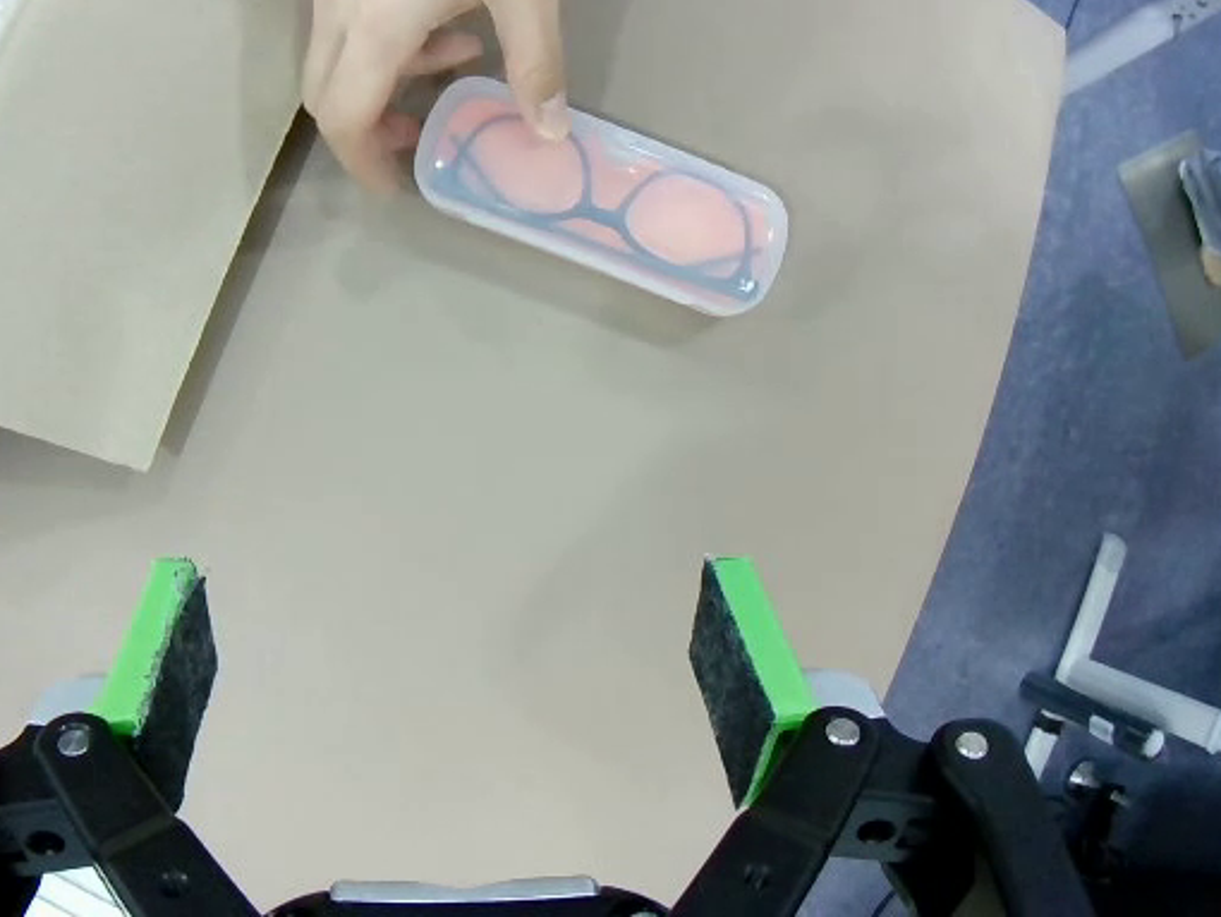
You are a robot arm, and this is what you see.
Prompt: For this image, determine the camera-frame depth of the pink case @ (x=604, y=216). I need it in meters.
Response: It's 0.360 meters away.

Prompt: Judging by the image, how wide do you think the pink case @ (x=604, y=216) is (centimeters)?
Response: Best guess: 6.3 centimeters.

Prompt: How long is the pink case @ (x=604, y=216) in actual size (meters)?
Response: It's 0.165 meters long.

